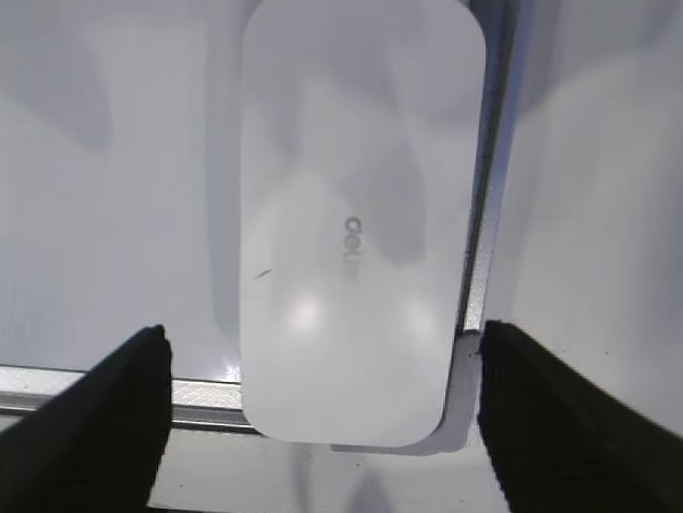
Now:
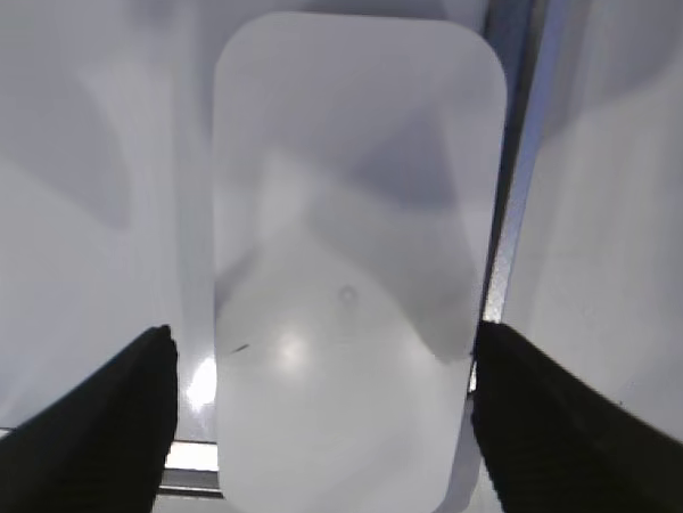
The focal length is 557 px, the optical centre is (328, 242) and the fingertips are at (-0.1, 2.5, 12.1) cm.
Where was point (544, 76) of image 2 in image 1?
[522, 45]
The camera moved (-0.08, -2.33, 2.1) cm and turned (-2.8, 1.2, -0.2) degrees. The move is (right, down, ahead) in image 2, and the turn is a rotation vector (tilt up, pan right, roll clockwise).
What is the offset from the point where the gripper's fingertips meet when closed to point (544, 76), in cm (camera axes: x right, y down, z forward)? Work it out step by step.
In image 1: (522, 45)
Lens distortion: small
Corrected for the turn = (522, 45) rotated by (2.8, -1.2, 0.2) degrees = (513, 16)
Disparity in y = 16 − 76 = -60 px
Pixels from centre = 16 − 242 = -226 px
Depth = (focal length × move down − pixels from centre × move ahead) ÷ disparity = (557 × (-2.33) − (-226) × 2.1) ÷ (-60) = (-1297.81 − (-474.6)) ÷ (-60) = -823.21 ÷ (-60) = 13.7 cm
Right of the camera = (x − centre x) × depth ÷ focal length = (544 − 328) × 13.7 ÷ 557 = 5.3 cm
Down from the camera = (y − centre y) × depth ÷ focal length = (76 − 242) × 13.7 ÷ 557 = -4.1 cm
Offset = (right, down, depth) − fingertips = (5.3, -4.1, 13.7) − (-0.1, 2.5, 12.1) = (5.4, -6.6, 1.6) cm
If I closed now, would that point be between the fingertips? no
